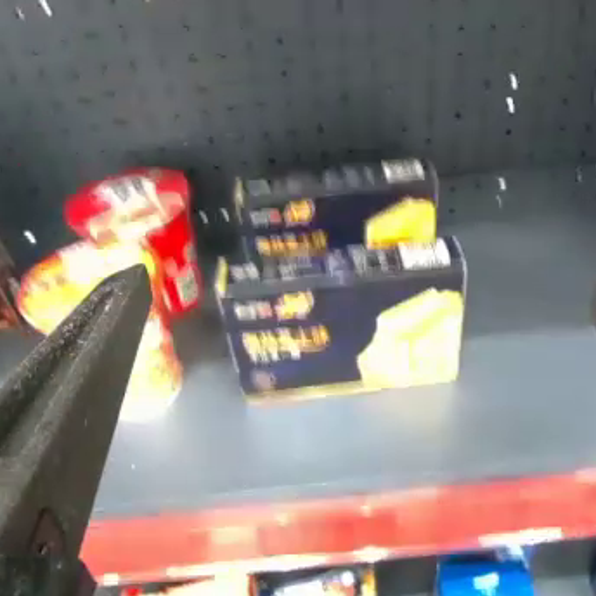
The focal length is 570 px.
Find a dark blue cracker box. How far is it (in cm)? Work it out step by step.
Location: (343, 319)
Opposite edges: (226, 331), (463, 308)
Apparent span = √((463 - 226)² + (331 - 308)²) = 238 px
Actual span ≈ 15.4 cm
Distance = focal length × actual span / apparent span = 570 × 15.4 / 238 = 36.9 cm
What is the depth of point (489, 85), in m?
0.472
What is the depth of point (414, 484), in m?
0.352
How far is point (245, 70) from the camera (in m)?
0.457
